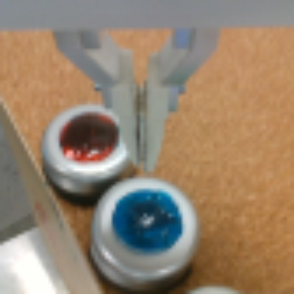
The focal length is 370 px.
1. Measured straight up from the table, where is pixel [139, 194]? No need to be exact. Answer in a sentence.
Relative to the table, the height of pixel [139, 194] is 0.04 m.
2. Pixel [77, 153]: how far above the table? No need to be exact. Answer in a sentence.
Measured up from the table, pixel [77, 153] is at 0.04 m.
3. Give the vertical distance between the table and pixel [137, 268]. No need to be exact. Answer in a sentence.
Measured up from the table, pixel [137, 268] is at 0.04 m.
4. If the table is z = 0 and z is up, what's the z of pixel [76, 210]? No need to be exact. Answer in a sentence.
Relative to the table, the height of pixel [76, 210] is 0.00 m.
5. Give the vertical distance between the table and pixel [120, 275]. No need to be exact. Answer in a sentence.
Pixel [120, 275] is 0.03 m above the table.
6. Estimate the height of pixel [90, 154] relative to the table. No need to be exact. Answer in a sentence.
Relative to the table, the height of pixel [90, 154] is 0.04 m.
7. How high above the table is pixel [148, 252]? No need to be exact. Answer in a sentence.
Relative to the table, the height of pixel [148, 252] is 0.04 m.
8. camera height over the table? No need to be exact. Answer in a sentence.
The lens's height over the table is 0.25 m.
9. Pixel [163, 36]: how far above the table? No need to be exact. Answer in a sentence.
Measured up from the table, pixel [163, 36] is at 0.00 m.
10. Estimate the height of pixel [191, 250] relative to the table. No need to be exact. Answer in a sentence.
Relative to the table, the height of pixel [191, 250] is 0.04 m.
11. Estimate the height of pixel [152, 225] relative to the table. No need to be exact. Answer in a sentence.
Pixel [152, 225] is 0.05 m above the table.
